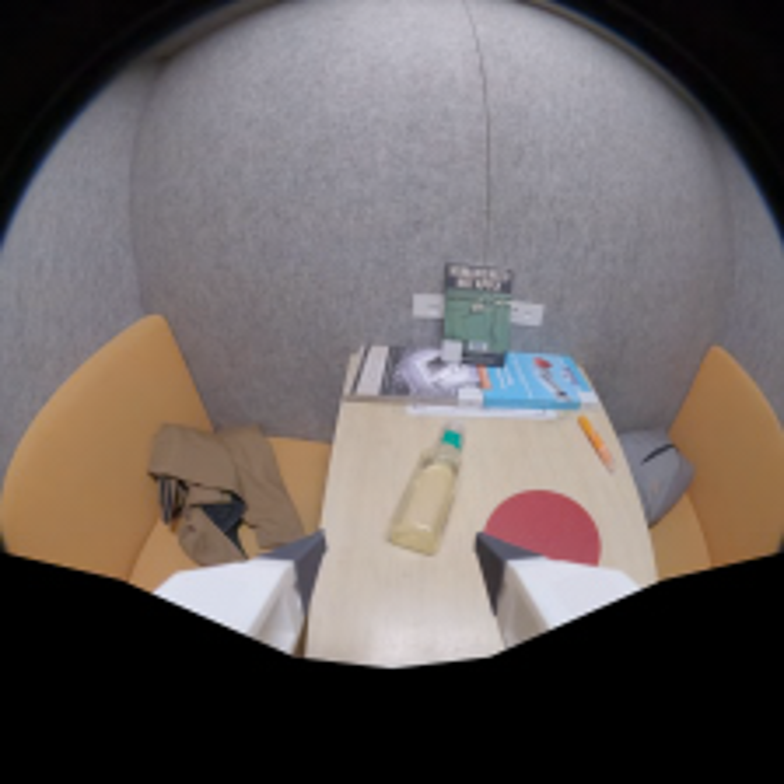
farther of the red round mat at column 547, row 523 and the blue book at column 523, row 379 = blue book
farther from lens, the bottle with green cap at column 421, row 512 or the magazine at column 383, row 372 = magazine
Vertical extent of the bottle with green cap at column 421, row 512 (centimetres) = 5.1
